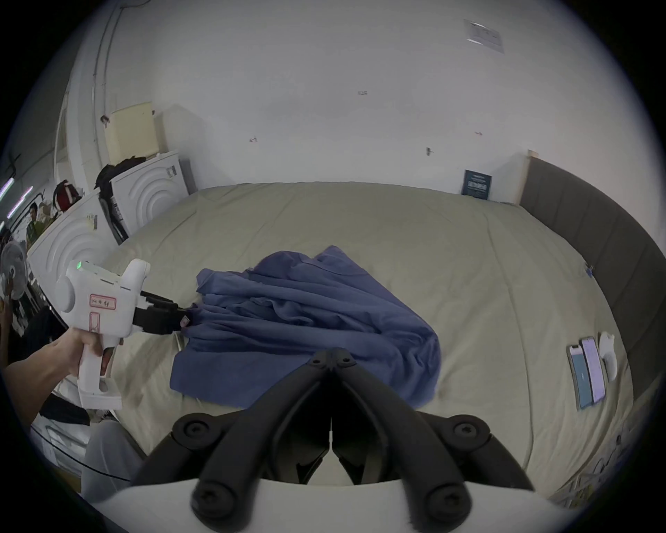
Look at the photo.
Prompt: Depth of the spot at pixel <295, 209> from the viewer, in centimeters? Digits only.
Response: 63.8

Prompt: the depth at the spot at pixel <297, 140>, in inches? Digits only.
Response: 36.1

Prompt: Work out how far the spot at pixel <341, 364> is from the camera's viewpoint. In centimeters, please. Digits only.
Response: 8.7

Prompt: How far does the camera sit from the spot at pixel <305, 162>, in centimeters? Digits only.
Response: 98.9

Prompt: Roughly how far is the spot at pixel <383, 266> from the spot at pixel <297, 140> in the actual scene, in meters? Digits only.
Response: 0.915

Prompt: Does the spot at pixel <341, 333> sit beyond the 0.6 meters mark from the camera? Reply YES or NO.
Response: NO

